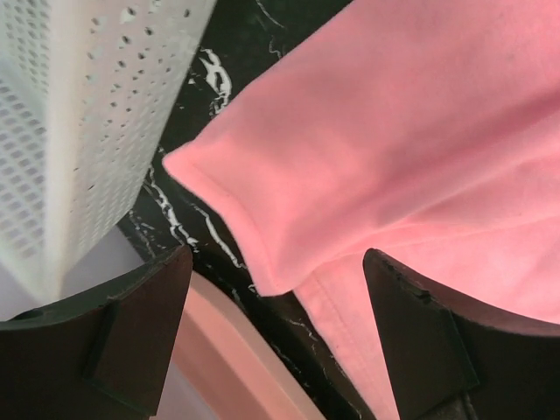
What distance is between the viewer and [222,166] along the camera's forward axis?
21.5 cm

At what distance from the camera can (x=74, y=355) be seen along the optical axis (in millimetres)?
67

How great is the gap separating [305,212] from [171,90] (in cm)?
10.6

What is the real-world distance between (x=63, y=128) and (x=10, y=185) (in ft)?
0.75

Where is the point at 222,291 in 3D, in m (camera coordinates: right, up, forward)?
(-0.054, -0.072, 0.313)

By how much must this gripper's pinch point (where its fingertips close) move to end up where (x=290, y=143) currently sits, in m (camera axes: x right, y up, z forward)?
(0.007, 0.058, 0.040)

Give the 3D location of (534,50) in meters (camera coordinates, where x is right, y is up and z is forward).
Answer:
(0.086, 0.056, 0.115)

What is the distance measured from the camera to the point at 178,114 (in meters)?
0.23

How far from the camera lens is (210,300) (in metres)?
0.28

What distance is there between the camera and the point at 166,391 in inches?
15.71

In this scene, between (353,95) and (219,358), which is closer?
(353,95)

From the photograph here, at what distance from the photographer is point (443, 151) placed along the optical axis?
0.489 feet

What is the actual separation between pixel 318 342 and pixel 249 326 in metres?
0.06

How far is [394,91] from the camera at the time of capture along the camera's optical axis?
5.80 inches

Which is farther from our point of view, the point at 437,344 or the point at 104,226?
the point at 104,226

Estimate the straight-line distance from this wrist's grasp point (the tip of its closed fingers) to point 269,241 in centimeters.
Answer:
6.7

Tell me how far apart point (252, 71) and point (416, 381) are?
0.528 feet

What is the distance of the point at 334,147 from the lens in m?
0.18

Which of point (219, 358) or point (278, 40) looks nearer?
point (278, 40)

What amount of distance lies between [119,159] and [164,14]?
0.09 meters

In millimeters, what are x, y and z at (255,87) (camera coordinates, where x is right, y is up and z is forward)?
(-13, 66, 180)

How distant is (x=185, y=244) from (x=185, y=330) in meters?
0.09

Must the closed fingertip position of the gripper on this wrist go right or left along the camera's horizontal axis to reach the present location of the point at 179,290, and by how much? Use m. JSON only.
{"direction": "left", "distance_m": 0.038}

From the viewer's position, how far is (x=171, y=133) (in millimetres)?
246

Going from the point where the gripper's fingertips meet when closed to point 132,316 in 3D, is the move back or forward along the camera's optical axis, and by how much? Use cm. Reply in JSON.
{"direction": "back", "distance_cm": 5.7}

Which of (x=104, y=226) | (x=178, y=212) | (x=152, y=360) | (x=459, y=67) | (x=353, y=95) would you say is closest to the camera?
(x=152, y=360)

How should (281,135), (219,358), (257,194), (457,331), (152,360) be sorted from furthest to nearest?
(219,358)
(257,194)
(281,135)
(152,360)
(457,331)
